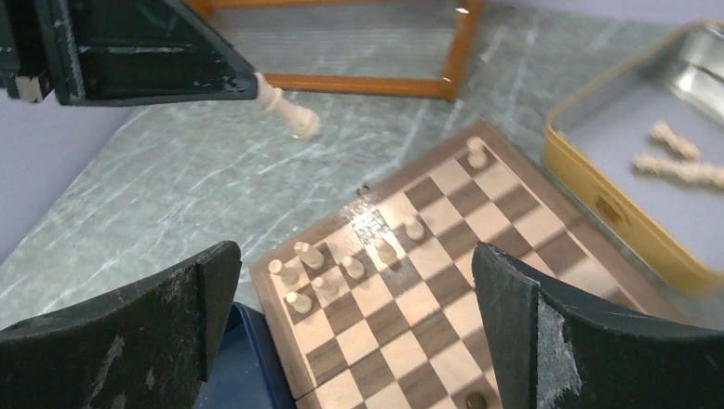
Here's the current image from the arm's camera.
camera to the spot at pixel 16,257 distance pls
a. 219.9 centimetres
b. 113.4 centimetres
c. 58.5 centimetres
c

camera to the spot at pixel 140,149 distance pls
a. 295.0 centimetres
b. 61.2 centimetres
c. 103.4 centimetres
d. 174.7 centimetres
b

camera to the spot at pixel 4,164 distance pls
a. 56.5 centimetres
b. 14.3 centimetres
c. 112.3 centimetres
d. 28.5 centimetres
a

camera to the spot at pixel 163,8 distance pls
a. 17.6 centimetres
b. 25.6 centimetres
a

